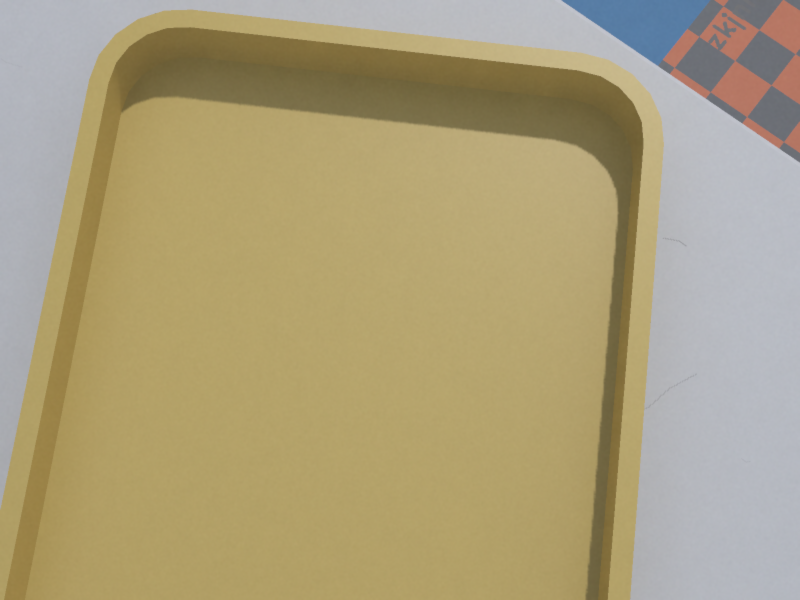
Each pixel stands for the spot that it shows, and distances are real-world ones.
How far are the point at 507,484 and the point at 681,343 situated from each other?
5.4cm

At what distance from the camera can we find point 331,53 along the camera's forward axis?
33.2cm

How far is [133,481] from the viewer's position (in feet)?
1.027

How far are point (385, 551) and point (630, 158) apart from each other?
0.366 feet

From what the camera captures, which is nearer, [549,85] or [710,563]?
[710,563]

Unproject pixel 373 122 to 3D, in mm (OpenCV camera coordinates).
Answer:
(-7, -44, 338)

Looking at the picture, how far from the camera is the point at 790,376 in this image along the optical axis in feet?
1.059

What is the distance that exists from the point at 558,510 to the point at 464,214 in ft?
0.242

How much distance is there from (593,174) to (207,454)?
0.373 ft

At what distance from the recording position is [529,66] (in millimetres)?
326

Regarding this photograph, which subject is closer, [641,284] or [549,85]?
[641,284]

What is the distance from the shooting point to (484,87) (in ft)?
1.115

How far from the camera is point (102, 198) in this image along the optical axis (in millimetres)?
331

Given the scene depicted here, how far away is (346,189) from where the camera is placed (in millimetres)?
333

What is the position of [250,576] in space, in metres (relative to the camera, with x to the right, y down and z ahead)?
(-0.033, 0.062, 0.307)

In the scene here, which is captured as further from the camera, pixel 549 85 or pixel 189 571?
pixel 549 85

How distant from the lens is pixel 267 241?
0.329 metres

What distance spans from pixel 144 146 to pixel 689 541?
0.159m

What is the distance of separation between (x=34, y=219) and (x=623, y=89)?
0.145 metres

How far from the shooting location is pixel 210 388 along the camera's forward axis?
1.047 ft

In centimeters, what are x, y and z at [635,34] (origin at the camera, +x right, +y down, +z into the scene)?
(18.8, -21.2, 110.3)
